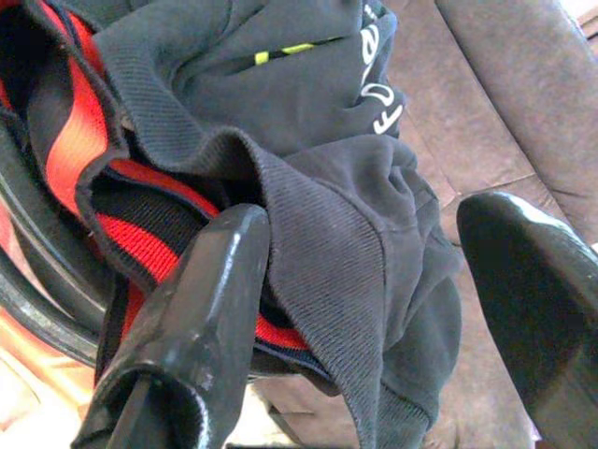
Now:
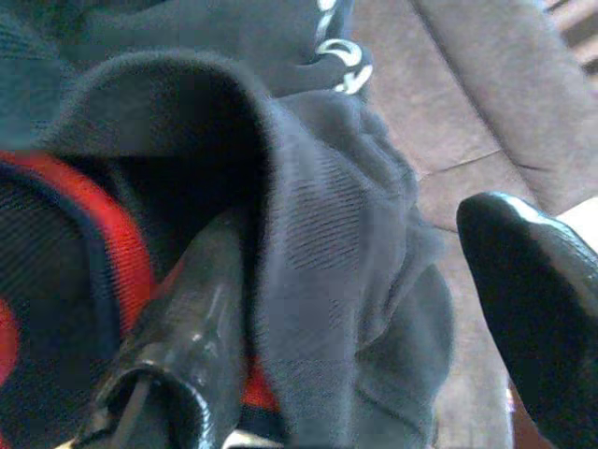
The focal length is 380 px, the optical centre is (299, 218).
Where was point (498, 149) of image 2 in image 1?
[532, 173]
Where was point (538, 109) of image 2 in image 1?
[575, 136]
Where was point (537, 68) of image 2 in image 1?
[575, 96]
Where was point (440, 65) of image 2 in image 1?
[475, 90]
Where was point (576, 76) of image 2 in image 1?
out of view
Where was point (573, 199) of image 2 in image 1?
out of view
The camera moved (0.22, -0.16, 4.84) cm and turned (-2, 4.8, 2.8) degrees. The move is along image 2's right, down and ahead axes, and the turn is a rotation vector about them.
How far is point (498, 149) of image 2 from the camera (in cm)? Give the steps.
Match in image 1: (532, 173)
Lens distortion: small
Corrected for the turn = (532, 173) rotated by (2, -4.8, -2.8) degrees = (489, 152)
Shift in x = 489 - 498 = -9 px, too small to triangulate
Depth by eye: about 90.6 cm
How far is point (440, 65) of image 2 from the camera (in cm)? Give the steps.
Match in image 1: (475, 90)
Lens distortion: small
Corrected for the turn = (475, 90) rotated by (2, -4.8, -2.8) degrees = (433, 72)
Shift in x = 433 - 440 = -7 px, too small to triangulate
Depth by eye: about 84.2 cm
